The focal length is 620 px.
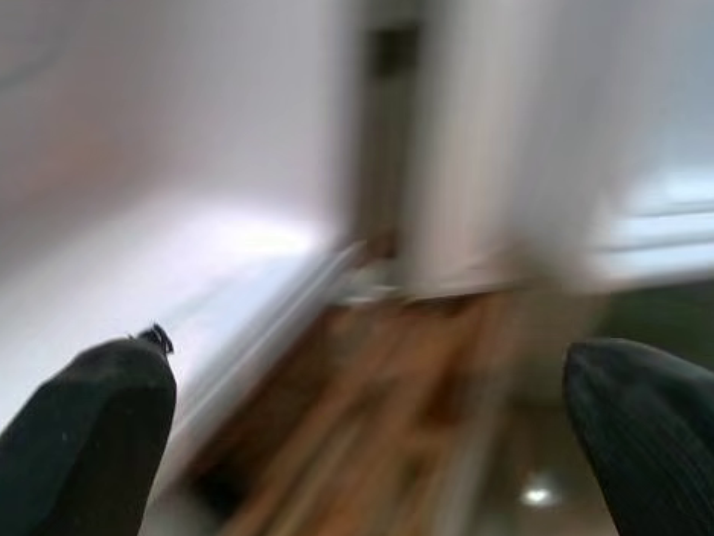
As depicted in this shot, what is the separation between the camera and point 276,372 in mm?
305

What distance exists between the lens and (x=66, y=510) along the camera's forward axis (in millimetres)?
60

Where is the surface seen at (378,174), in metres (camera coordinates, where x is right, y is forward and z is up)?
(0.010, 0.318, 0.047)

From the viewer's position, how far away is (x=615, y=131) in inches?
9.05

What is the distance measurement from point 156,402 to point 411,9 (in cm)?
22.2

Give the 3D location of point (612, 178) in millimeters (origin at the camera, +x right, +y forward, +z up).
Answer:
(97, 242, 34)

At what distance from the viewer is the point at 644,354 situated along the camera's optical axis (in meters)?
0.088

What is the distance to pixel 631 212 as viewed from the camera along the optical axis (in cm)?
27.8

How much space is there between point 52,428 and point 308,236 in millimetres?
271

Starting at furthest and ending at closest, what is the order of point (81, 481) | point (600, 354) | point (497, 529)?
point (497, 529), point (600, 354), point (81, 481)

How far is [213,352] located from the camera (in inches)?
10.23

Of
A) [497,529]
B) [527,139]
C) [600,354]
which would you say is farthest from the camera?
[497,529]

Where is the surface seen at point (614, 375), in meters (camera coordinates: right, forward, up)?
(0.036, 0.088, -0.015)

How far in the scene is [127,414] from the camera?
7.5 centimetres

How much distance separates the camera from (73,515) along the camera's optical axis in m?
0.061

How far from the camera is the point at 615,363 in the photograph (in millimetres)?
90

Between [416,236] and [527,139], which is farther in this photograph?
[416,236]

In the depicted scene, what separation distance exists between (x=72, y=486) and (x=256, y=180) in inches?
11.28

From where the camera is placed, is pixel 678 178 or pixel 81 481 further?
pixel 678 178

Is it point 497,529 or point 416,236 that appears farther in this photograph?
point 497,529

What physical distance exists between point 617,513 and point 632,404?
16 millimetres

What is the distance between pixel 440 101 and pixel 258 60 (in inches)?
3.59

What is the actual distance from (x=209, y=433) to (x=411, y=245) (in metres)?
0.140
